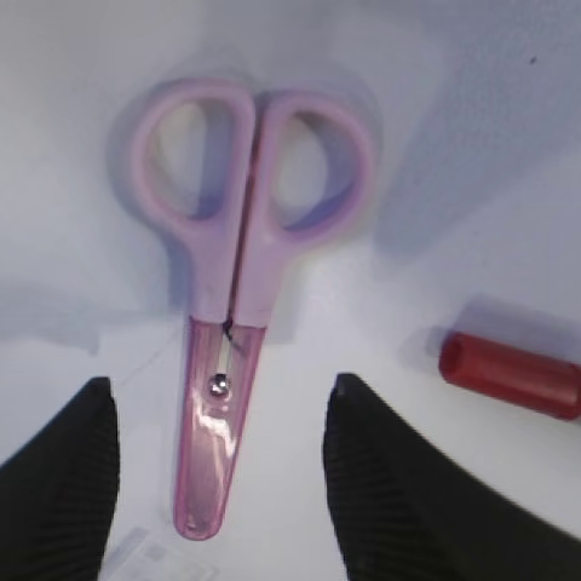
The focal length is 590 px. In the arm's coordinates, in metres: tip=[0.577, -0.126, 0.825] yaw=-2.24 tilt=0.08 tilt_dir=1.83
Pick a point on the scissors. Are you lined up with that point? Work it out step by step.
Scissors: at (240, 247)
Where the gripper would land: (222, 325)
Error right in the image ≈ 0.004 m
Error up in the image ≈ 0.020 m
Image right, in the arm's axes = (cos(yaw), sin(yaw)) = (cos(-2.24), sin(-2.24)) = (-0.620, -0.784)
Image up, in the arm's axes = (-sin(yaw), cos(yaw)) = (0.784, -0.620)
Move = error right × image right + error up × image up = 0.004 × (-0.620, -0.784) + 0.020 × (0.784, -0.620) = (0.013, -0.016) m
Target = tip + move = (0.577, -0.126) + (0.013, -0.016) = (0.590, -0.142) m
Distance to move = √(0.013² + (-0.016)²) = 0.021 m
Lined up (within 0.02 m)? 0.021 ≥ 0.02, so no
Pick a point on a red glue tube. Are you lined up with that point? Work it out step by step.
Red glue tube: at (544, 384)
Where the gripper would land: (222, 325)
Error right in the image ≈ 0.076 m
Error up in the image ≈ -0.011 m
Image right, in the arm's axes = (cos(yaw), sin(yaw)) = (cos(-2.24), sin(-2.24)) = (-0.620, -0.784)
Image up, in the arm's axes = (-sin(yaw), cos(yaw)) = (0.784, -0.620)
Move = error right × image right + error up × image up = 0.076 × (-0.620, -0.784) + (-0.011) × (0.784, -0.620) = (-0.056, -0.053) m
Target = tip + move = (0.577, -0.126) + (-0.056, -0.053) = (0.521, -0.179) m
Distance to move = √((-0.056)² + (-0.053)²) = 0.077 m
Lined up (within 0.02 m)? 0.077 ≥ 0.02, so no
